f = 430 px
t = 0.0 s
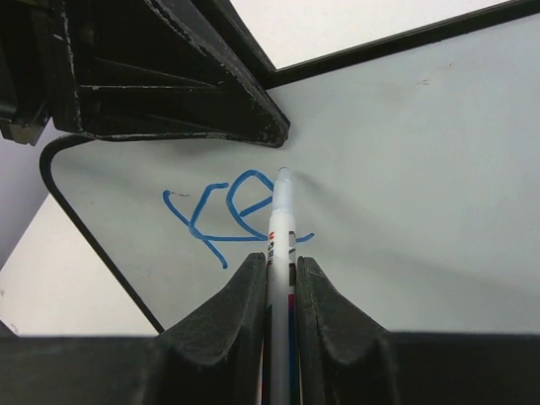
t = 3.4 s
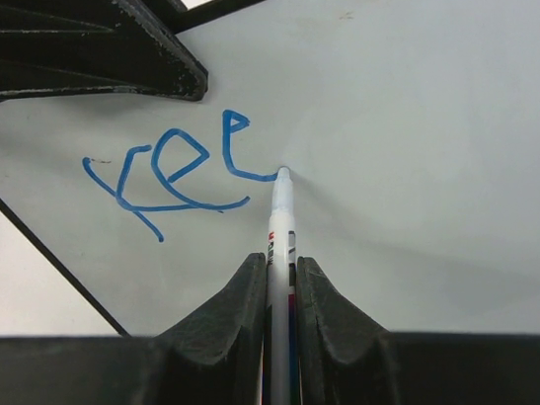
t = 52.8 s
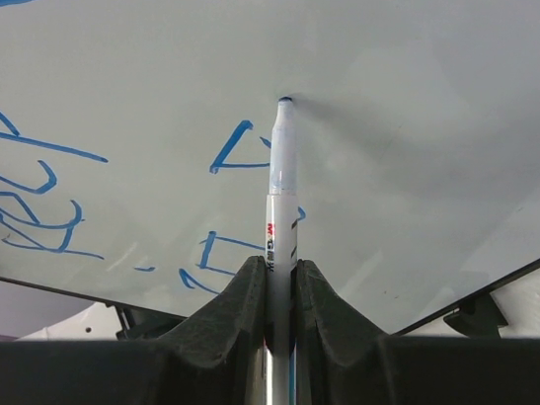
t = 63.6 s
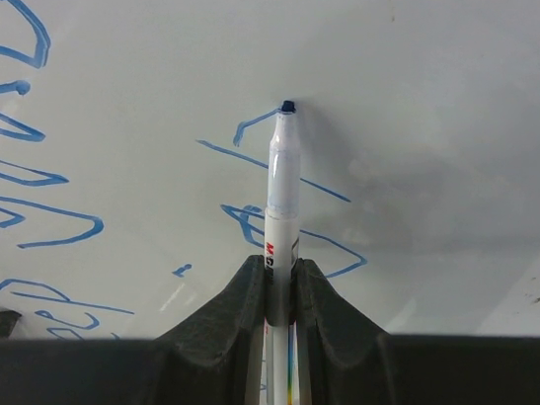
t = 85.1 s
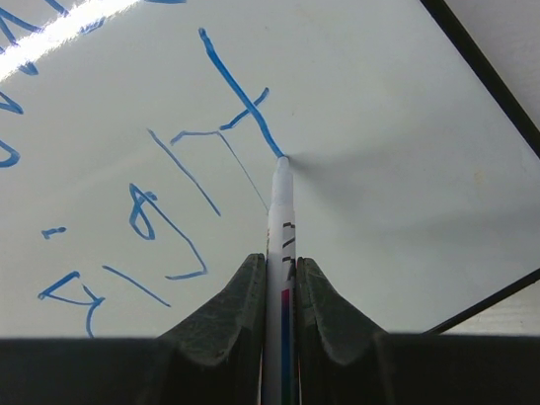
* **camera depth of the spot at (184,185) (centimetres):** 18.6
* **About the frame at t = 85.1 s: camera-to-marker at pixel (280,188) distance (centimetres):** 16.0
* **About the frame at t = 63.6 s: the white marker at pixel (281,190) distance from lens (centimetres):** 12.0
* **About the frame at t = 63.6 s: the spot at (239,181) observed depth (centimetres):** 14.2
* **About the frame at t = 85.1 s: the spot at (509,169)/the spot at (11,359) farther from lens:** spot at (509,169)
